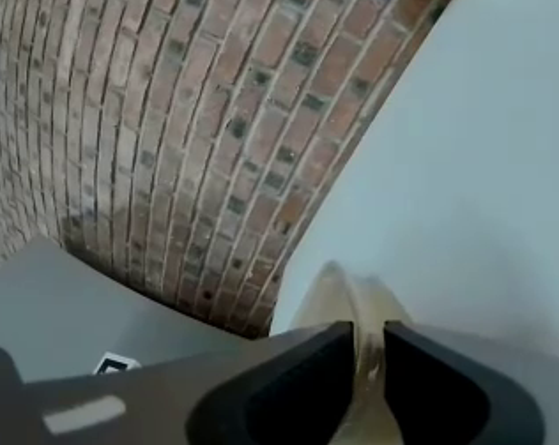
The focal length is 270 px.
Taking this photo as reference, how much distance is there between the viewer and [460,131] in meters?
0.161

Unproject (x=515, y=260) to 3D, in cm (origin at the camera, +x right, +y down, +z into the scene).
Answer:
(9.9, 2.0, 8.6)

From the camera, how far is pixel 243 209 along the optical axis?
622mm

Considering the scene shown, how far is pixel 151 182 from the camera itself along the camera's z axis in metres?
0.639

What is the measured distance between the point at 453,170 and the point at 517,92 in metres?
0.069

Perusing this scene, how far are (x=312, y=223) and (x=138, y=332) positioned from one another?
559mm

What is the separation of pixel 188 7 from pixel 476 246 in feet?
1.849

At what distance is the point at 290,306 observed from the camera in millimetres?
453

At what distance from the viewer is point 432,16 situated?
0.315m

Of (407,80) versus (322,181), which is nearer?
(407,80)

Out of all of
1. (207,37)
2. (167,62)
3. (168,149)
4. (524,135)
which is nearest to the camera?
(524,135)

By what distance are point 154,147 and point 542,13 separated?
66.6cm

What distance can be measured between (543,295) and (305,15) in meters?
0.488

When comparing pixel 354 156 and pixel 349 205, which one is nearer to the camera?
pixel 349 205

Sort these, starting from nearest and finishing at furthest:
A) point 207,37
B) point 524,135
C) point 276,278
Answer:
1. point 524,135
2. point 207,37
3. point 276,278

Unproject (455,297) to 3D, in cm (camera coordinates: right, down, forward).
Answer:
(8.8, 4.2, 11.6)

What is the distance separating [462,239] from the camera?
0.415 feet

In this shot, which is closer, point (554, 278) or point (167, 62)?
point (554, 278)

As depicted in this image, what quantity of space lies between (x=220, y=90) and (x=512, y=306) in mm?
533

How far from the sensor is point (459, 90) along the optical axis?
181 millimetres

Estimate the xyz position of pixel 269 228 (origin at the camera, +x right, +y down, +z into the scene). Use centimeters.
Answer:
(-2.3, 1.4, 63.7)

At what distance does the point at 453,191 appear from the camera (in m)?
0.149

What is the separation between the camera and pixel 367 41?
37.1 cm
